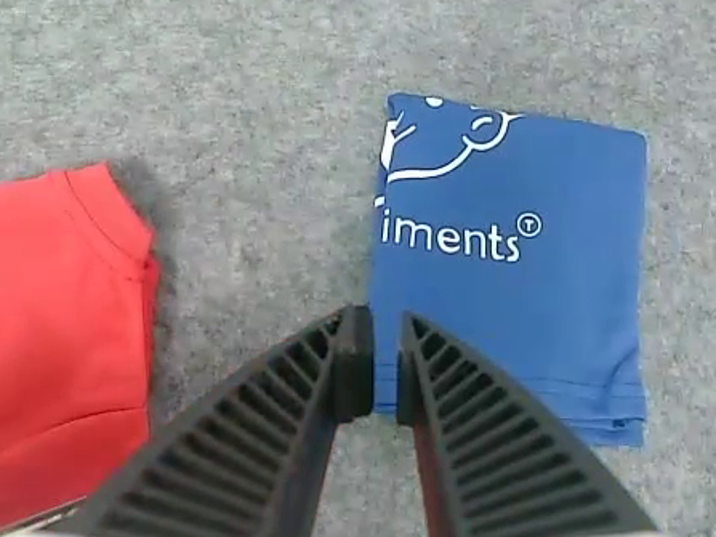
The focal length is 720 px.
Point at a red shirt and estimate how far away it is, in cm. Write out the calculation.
Pixel: (28, 278)
Opposite edges: (26, 180), (26, 516)
Apparent size = 516 - 180 = 336 px
Real size ≈ 14.4 cm
Depth = focal length * real size / apparent size = 720 * 14.4 / 336 = 30.9 cm
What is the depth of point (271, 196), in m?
0.372
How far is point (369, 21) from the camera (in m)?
0.421
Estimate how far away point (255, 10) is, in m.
0.408
